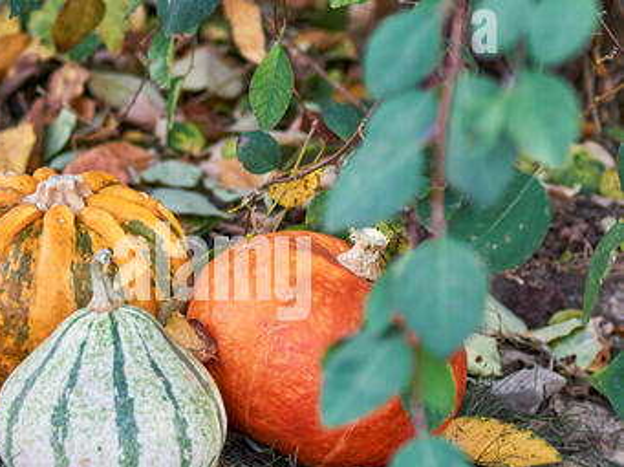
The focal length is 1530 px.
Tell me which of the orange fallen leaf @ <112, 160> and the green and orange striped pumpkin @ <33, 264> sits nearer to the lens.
green and orange striped pumpkin
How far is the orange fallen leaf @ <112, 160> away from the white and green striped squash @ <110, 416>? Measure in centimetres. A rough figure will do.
46
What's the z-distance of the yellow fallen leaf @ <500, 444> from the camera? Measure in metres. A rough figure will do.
1.02
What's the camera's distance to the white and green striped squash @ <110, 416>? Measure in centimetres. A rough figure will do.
90
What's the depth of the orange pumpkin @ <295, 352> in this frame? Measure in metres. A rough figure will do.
0.97
